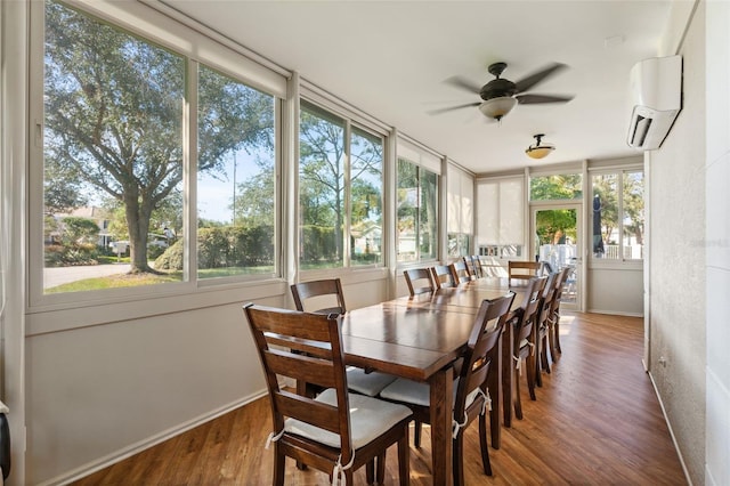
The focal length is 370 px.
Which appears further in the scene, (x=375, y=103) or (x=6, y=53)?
(x=375, y=103)

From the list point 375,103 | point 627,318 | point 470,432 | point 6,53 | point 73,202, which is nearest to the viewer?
point 6,53

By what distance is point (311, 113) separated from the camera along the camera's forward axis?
363cm

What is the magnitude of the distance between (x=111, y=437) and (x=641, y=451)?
3.03 meters

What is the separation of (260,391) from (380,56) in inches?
113

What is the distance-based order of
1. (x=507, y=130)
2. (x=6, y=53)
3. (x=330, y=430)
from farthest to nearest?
(x=507, y=130)
(x=6, y=53)
(x=330, y=430)

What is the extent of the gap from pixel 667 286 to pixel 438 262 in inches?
151

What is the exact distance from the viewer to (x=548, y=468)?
6.47 feet

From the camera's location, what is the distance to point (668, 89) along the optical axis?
2.03m

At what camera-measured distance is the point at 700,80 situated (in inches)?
64.0

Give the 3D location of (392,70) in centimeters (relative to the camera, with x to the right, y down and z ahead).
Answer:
(24, -151, 321)

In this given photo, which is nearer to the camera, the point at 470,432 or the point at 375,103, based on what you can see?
the point at 470,432

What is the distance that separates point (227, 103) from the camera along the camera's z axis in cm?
282

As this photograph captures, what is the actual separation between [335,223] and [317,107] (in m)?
1.18

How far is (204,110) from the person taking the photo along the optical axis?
265 centimetres

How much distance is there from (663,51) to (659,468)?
2668 mm

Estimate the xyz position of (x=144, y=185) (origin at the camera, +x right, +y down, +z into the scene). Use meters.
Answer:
(-1.38, -0.36, 2.29)

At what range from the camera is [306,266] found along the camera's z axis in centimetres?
352

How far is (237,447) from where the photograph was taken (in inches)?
86.4

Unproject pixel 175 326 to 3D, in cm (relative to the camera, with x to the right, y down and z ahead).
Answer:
(-123, 54, 238)

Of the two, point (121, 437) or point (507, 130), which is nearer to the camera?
point (121, 437)

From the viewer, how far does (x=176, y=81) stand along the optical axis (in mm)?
2479

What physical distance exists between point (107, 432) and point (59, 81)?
1.90 meters
